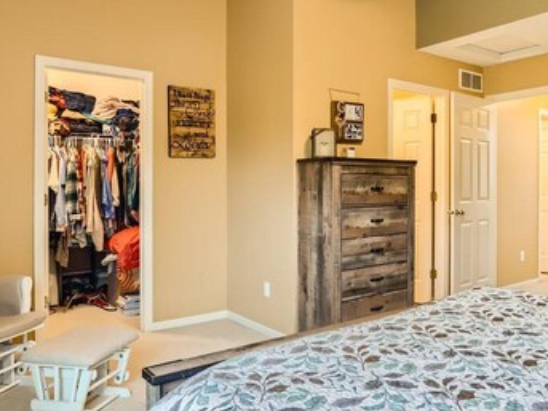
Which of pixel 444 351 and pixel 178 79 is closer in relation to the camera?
pixel 444 351

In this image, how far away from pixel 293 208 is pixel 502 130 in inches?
118

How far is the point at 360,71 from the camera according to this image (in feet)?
13.5

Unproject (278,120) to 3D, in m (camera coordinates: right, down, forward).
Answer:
(0.05, -0.67, 3.93)

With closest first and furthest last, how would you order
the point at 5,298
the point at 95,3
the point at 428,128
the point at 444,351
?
the point at 444,351 → the point at 5,298 → the point at 95,3 → the point at 428,128

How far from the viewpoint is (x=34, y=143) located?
3793 mm

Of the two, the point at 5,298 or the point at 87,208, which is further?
the point at 87,208

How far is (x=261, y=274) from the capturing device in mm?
4203

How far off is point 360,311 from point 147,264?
181 cm

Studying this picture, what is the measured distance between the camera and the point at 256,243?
4.25 metres

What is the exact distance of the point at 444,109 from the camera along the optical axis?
4750mm

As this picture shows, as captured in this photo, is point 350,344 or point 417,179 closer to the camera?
point 350,344

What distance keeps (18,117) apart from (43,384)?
6.33 ft

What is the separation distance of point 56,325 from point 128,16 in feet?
8.64

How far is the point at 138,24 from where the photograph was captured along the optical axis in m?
4.19

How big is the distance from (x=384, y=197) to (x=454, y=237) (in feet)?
4.79

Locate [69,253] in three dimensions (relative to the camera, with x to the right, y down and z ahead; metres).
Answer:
(-1.97, 0.46, 5.16)

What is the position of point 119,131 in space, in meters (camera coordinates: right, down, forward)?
(-1.53, -0.75, 5.20)

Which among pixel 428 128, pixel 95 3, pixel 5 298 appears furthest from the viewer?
pixel 428 128

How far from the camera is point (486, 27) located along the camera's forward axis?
3822 mm

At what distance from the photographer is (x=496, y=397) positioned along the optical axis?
1012 millimetres

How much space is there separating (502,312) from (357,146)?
2.57 meters

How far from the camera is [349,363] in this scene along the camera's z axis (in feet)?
4.11
